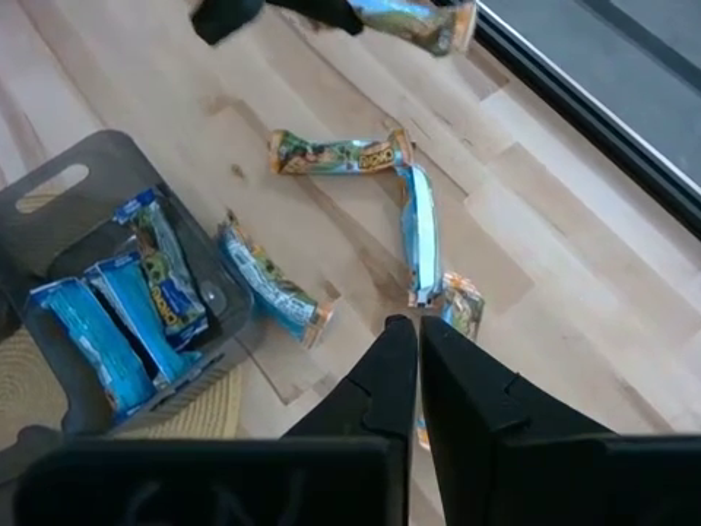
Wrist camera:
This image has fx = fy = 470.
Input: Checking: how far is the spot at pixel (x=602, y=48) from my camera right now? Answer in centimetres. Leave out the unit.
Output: 152.6
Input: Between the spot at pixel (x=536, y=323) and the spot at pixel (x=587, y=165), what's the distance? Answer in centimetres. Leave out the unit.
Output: 16.0
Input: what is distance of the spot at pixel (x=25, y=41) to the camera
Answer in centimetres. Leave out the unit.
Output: 51.5
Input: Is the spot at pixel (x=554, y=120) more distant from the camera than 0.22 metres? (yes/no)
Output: Yes.
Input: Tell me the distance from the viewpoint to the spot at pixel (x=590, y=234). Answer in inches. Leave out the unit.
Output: 15.7
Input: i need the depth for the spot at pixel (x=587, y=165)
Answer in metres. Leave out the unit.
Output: 0.421
